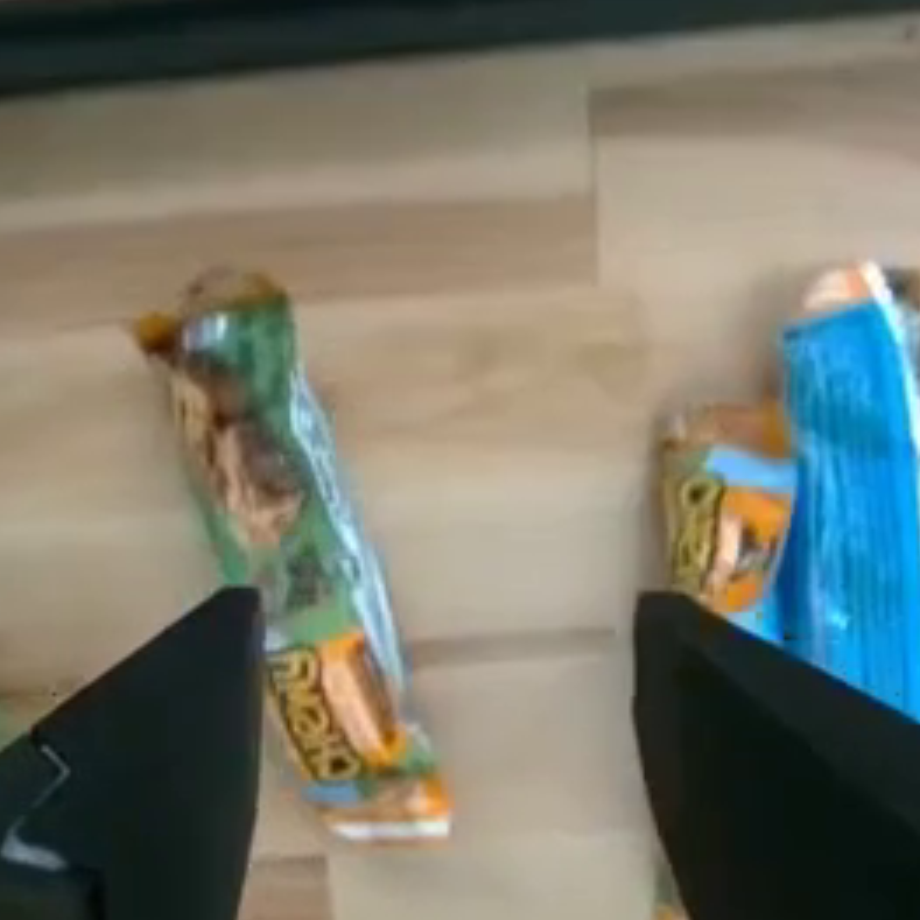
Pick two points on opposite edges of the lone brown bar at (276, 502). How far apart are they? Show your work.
Real size ~ 13.2 cm
Opposite edges: (199, 280), (394, 841)
Size in pixels = sqrt((394 - 199)**2 + (841 - 280)**2) = 594 px
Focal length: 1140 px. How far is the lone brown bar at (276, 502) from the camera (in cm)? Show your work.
Depth = focal length * real size / size in pixels = 1140 * 13.2 / 594 = 25.3 cm
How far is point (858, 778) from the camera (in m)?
0.068
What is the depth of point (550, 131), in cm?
25.4
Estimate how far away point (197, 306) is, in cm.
24.3
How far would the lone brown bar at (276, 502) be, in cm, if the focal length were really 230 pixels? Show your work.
Depth = focal length * real size / size in pixels = 230 * 13.2 / 594 = 5.1 cm
